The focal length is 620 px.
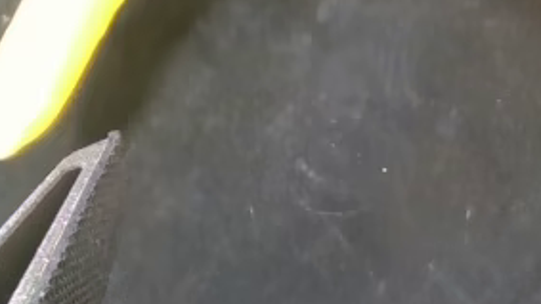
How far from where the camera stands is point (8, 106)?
0.297 m

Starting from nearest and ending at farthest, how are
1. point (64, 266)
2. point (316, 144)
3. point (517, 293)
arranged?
point (64, 266)
point (517, 293)
point (316, 144)

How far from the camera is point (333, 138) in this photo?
0.284 metres

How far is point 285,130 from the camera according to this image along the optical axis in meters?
0.291

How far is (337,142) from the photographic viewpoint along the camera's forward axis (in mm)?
284

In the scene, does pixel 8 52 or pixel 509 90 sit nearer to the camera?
pixel 509 90

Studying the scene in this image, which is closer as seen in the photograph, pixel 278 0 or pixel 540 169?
pixel 540 169

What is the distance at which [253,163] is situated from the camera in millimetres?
293

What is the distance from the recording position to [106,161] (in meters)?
0.124

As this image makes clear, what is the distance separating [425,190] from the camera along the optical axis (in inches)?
10.61

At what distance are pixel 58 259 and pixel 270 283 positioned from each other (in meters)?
0.189

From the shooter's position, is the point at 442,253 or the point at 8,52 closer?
the point at 442,253

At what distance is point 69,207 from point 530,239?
20.6 centimetres

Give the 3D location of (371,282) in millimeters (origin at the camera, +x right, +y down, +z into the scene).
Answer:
(45, 57, 269)

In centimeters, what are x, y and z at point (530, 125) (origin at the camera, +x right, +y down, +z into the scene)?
(11.2, -1.1, 26.2)

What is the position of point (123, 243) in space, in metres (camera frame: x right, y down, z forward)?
(-0.071, 0.045, 0.306)

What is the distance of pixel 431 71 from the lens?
27.7cm

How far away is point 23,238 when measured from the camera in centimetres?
10.5

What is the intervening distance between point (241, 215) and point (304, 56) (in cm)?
8.0

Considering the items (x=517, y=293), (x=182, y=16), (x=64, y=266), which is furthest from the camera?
(x=182, y=16)

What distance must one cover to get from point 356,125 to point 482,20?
0.073 m

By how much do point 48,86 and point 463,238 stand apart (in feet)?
0.650

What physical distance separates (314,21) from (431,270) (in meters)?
0.126
